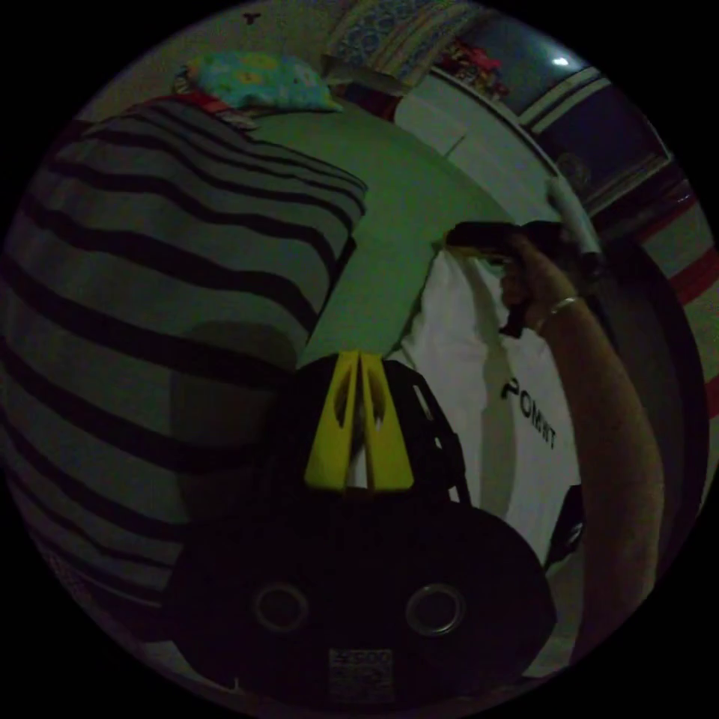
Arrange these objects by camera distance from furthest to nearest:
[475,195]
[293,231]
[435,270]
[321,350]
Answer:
[475,195]
[435,270]
[321,350]
[293,231]

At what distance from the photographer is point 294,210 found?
5.23 inches

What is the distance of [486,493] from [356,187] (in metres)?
0.450

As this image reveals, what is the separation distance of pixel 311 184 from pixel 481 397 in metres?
0.343

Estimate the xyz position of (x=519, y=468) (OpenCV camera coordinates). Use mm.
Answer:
(292, 189, 304)

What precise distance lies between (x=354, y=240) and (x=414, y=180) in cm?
44.7

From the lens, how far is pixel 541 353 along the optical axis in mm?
448

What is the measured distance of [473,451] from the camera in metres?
0.260

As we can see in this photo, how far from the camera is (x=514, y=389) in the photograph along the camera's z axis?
344 millimetres

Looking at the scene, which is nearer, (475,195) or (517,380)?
(517,380)

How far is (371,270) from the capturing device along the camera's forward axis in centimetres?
27.8

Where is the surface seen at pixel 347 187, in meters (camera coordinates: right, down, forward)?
(-0.017, -0.192, 0.177)

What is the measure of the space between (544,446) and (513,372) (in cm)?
20.9

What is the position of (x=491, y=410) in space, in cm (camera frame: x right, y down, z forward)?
(20.3, 6.7, 29.6)

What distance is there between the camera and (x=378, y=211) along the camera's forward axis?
33.3 cm

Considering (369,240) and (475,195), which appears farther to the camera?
(475,195)

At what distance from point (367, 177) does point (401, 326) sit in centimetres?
39.3

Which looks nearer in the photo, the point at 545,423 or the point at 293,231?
the point at 293,231

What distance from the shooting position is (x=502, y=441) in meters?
0.296

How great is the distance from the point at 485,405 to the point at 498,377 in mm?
72

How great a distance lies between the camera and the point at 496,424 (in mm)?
295

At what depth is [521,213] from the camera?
0.994 m

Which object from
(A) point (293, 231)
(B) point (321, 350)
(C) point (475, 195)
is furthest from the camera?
(C) point (475, 195)
